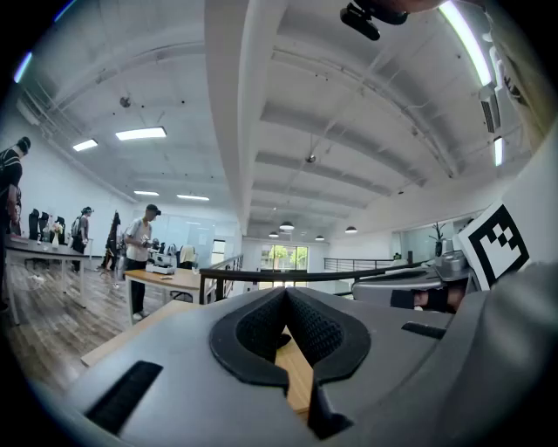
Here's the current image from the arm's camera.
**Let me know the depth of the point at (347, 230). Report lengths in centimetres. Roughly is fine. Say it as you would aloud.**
five hundred fifty-three centimetres

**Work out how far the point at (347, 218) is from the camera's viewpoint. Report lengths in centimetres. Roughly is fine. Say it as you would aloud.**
six hundred sixty-two centimetres

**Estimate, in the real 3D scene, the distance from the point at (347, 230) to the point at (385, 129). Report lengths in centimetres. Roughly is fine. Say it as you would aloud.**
four hundred twenty-five centimetres

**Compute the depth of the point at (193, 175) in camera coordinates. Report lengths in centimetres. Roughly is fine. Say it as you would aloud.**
four hundred twenty centimetres

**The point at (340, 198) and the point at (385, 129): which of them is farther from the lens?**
the point at (340, 198)

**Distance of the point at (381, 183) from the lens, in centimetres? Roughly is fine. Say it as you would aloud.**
four hundred thirty-one centimetres

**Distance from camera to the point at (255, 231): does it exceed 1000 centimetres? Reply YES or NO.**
NO

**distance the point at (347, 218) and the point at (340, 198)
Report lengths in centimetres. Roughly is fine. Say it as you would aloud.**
one hundred fifty-seven centimetres

